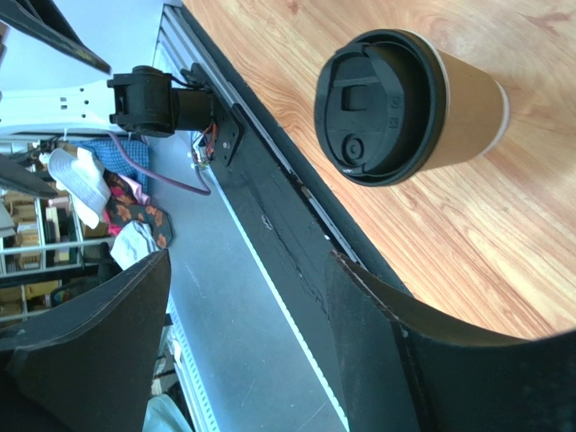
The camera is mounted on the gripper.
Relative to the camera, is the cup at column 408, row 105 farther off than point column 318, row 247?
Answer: no
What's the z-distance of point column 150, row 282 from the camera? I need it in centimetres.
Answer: 11.8 cm
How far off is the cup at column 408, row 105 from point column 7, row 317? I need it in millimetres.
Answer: 5201 mm
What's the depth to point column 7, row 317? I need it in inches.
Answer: 160.4 in
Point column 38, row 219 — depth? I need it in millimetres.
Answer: 3817 mm
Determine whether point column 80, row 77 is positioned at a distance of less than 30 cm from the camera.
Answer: no
